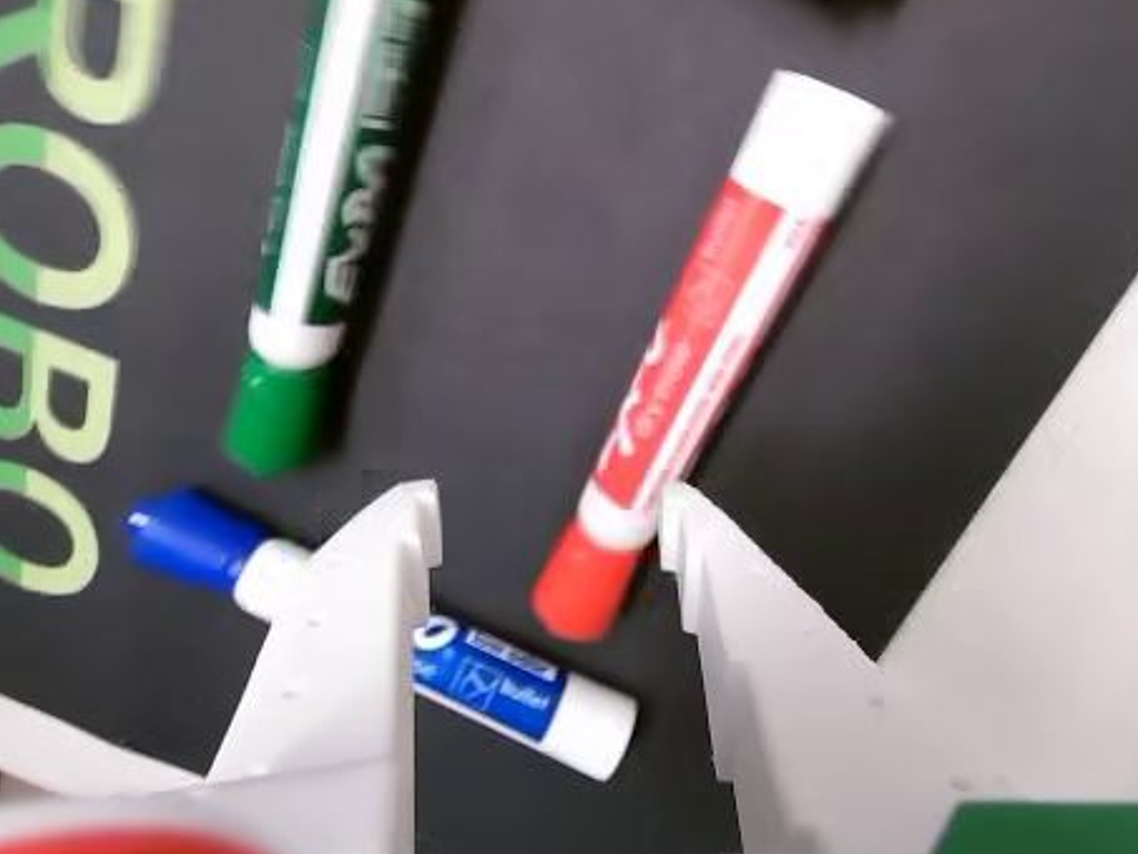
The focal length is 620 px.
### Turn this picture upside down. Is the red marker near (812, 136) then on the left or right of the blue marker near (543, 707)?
left

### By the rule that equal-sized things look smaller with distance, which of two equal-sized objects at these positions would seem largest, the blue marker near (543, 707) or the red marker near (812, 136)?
the red marker

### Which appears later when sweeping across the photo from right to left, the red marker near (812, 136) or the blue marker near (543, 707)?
the blue marker

